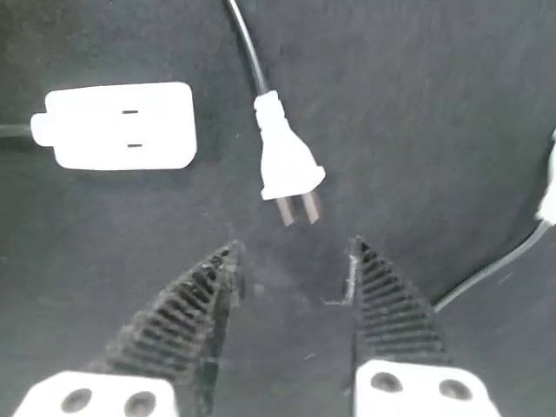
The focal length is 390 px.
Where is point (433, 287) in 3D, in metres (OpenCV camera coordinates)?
(0.077, 0.041, 0.191)

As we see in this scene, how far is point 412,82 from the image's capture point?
0.532ft

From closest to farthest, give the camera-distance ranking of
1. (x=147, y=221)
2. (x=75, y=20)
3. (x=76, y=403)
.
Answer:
(x=76, y=403)
(x=75, y=20)
(x=147, y=221)

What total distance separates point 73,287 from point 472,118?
0.617 feet

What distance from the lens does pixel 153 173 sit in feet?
0.54

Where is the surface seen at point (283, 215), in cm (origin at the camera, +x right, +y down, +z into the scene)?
(0.5, 0.6, 17.4)

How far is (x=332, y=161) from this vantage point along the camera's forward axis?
16.9 cm

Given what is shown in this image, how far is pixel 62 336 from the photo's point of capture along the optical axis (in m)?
0.18

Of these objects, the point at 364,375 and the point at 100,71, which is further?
the point at 100,71

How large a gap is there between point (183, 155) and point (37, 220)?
0.07 meters

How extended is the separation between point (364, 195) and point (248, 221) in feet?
0.17

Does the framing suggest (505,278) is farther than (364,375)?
Yes

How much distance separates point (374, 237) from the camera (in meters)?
0.18

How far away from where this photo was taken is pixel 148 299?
7.09 inches

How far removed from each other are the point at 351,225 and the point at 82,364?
14.2cm

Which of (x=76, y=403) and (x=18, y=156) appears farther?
(x=18, y=156)

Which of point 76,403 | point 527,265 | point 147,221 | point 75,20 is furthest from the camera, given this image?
point 527,265

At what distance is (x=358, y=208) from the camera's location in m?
0.18

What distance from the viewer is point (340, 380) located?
0.20 meters

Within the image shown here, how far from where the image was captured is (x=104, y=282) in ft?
0.58

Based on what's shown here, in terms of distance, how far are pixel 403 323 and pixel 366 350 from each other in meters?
0.01

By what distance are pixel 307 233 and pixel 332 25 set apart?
0.09 metres

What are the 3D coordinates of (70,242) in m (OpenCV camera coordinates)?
(-0.087, 0.017, 0.170)
